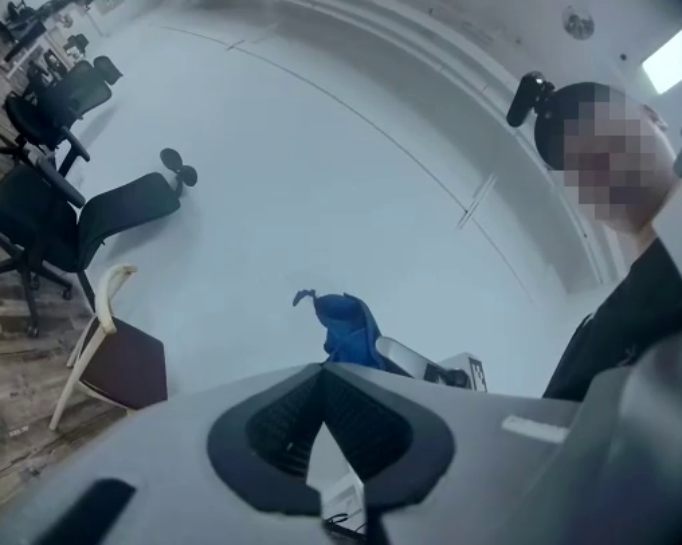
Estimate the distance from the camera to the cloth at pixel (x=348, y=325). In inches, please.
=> 7.9
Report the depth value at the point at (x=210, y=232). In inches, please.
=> 36.6
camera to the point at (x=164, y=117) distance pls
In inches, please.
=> 36.8
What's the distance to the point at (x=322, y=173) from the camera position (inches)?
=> 42.1
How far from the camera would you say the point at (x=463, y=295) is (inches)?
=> 44.5
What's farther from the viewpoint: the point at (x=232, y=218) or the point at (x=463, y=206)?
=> point at (x=463, y=206)
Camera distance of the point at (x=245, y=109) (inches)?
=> 41.2
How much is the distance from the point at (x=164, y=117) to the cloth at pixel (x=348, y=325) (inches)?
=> 75.4
